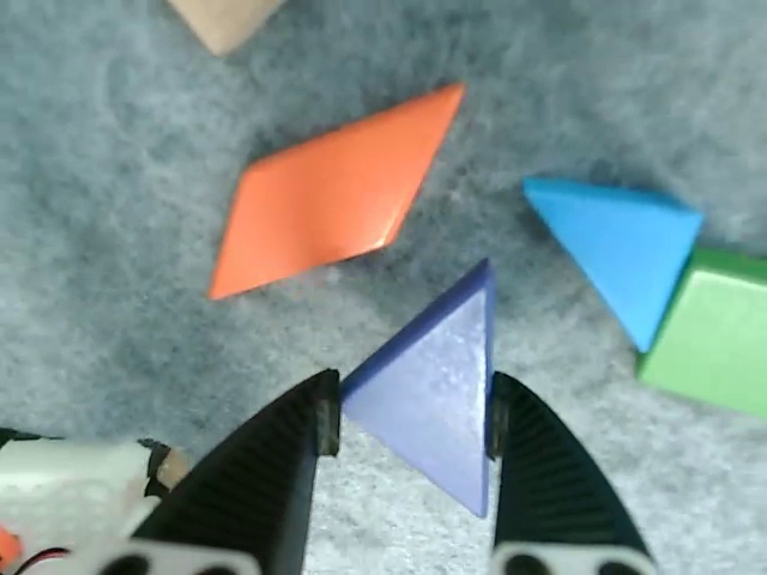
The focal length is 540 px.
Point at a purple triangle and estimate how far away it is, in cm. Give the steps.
Position in the image: (430, 385)
Opposite edges: (341, 395), (492, 387)
Size in pixels = √((492 - 341)² + (395 - 387)²) = 151 px
Actual size ≈ 3.2 cm
Depth = focal length × actual size / size in pixels = 540 × 3.2 / 151 = 11.4 cm
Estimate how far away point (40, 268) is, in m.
0.14
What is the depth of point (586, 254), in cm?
11.0
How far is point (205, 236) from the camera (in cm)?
13.1
